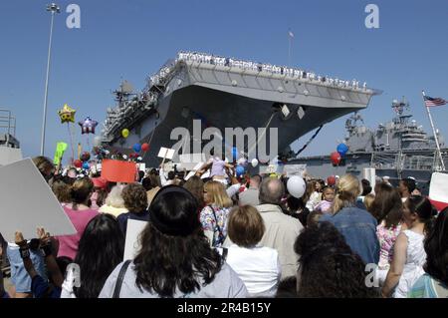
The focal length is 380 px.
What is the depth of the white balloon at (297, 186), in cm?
464.5
